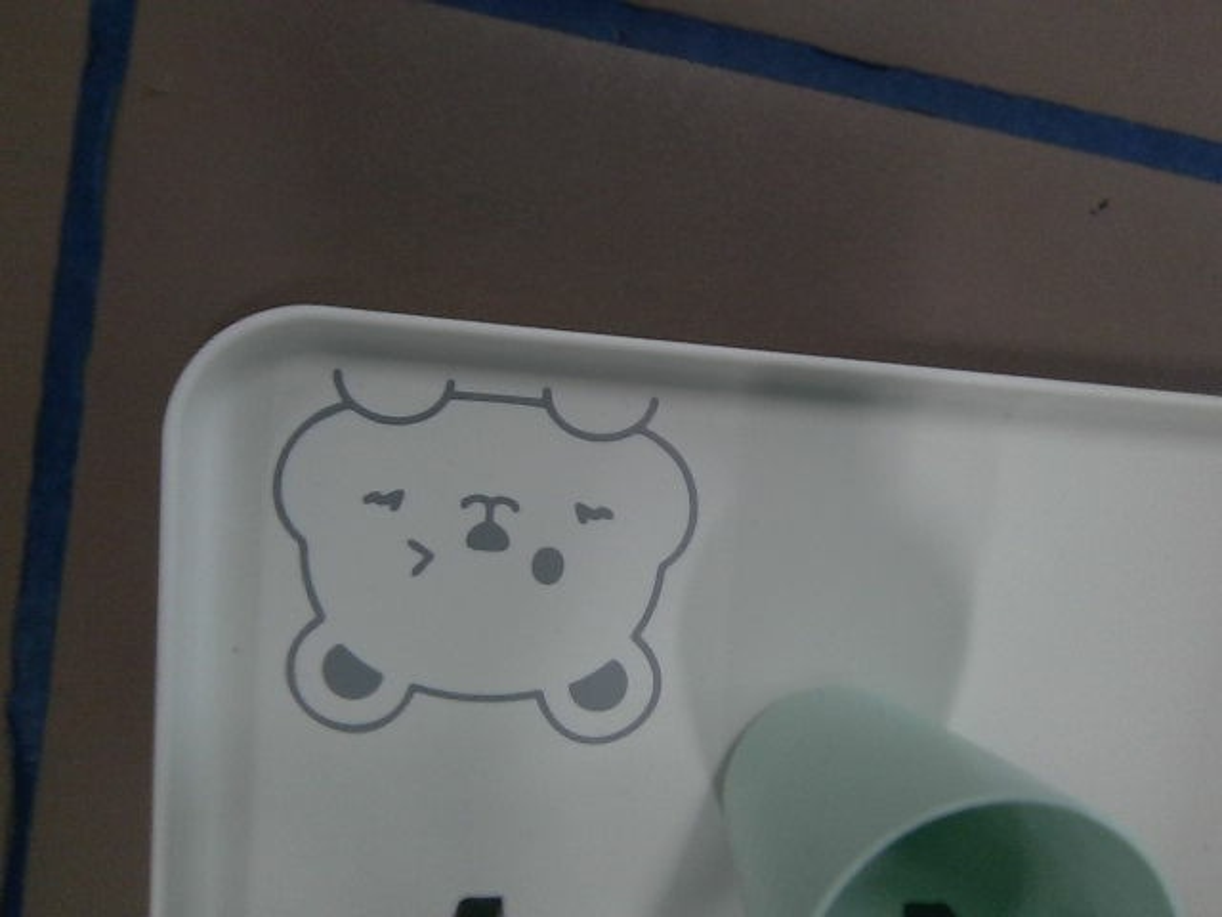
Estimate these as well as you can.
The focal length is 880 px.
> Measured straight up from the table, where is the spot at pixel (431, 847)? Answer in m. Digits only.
0.000
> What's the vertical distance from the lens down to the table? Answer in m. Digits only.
0.217
